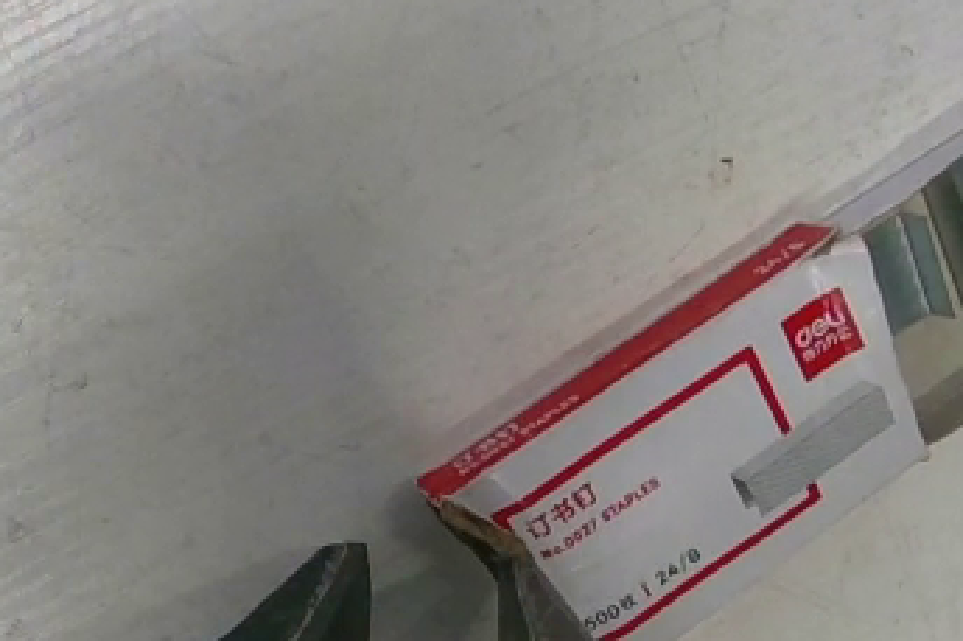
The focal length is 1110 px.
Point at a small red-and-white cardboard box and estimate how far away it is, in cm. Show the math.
Position in the image: (734, 424)
Edge pixels: (716, 276), (872, 491)
Size in the image = sqrt((872 - 716)**2 + (491 - 276)**2) = 266 px
Real size ~ 3.8 cm
Distance = focal length * real size / size in the image = 1110 * 3.8 / 266 = 15.9 cm
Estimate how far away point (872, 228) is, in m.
0.159
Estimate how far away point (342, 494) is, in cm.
14.6
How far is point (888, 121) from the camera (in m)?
0.156
